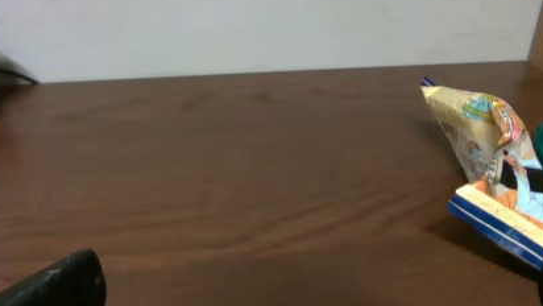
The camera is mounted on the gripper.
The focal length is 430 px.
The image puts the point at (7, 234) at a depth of 0.35 meters.
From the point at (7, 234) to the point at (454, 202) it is 0.33 meters.
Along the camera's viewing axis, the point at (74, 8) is 0.53 meters out.
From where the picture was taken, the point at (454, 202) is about 0.27 meters away.
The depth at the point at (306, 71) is 0.61 meters.
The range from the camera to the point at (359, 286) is 0.30 meters.
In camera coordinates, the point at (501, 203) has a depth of 0.27 meters.
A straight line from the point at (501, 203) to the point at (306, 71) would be 0.39 meters long.
